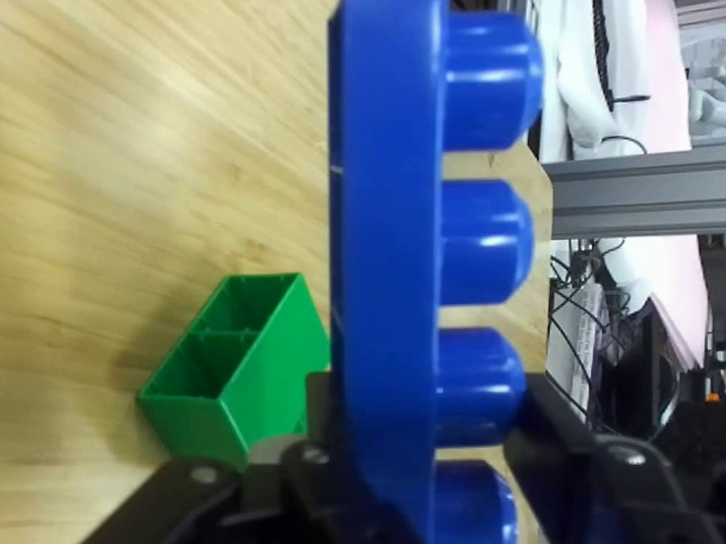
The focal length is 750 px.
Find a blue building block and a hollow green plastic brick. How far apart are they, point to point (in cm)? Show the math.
Blue building block: at (434, 69), depth ≈ 12.6 cm
Hollow green plastic brick: at (222, 395), depth ≈ 21.2 cm
Offset across the image ≈ 7.7 cm
Depth offset = 21.2 - 12.6 = 8.6 cm
Total distance = sqrt(offset across the image^2 + depth offset^2) = sqrt(7.7^2 + 8.6^2) = 11.5 cm
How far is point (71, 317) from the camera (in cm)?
20.1
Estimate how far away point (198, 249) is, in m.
0.248
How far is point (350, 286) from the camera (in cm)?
13.7
